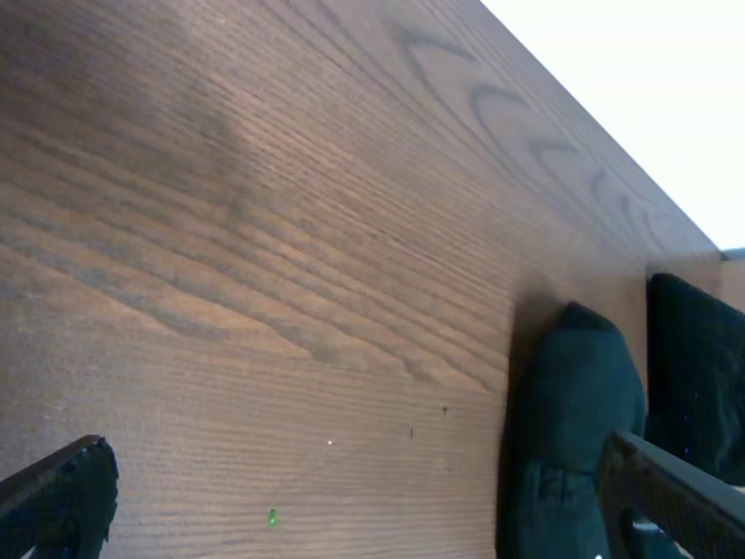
Prompt: How far are the gripper fingertips from the dark cloth at <578, 401>?
Response: about 35.4 centimeters

